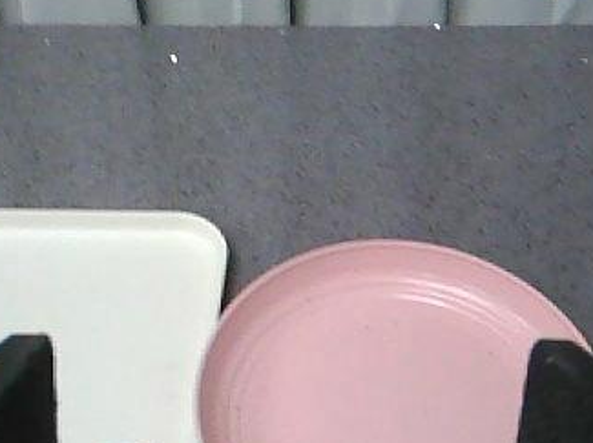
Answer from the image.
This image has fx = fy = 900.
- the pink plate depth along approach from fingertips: 29.5 centimetres
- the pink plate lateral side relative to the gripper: Right
